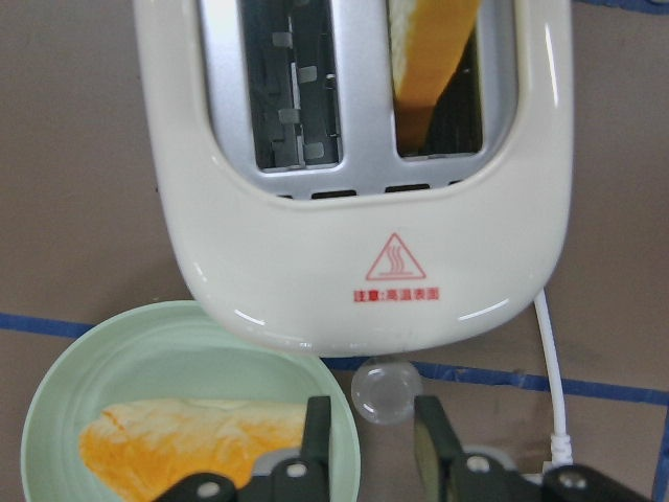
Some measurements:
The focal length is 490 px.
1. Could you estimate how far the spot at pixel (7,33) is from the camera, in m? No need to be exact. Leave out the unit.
0.28
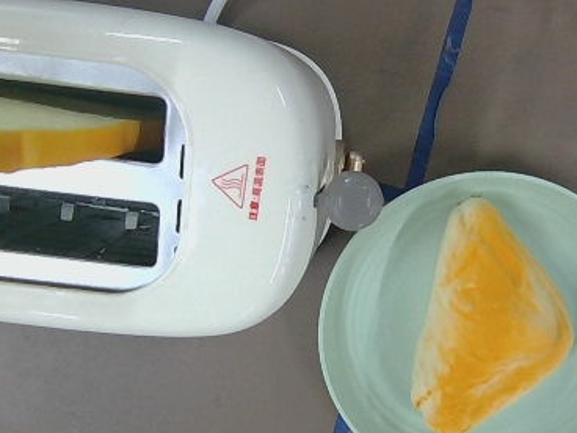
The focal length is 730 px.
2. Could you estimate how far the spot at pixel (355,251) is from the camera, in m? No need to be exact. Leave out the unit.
0.43
